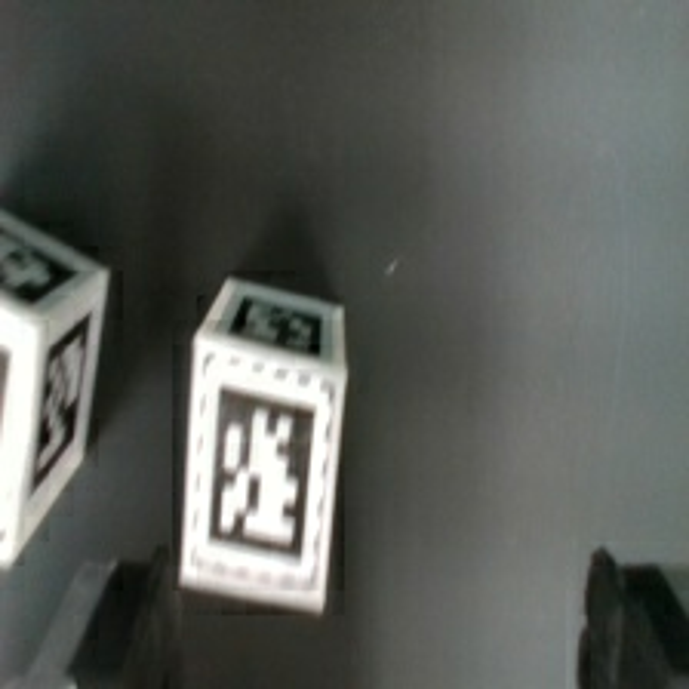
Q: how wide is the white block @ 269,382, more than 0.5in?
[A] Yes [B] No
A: [A]
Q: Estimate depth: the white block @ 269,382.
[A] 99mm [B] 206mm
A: [A]
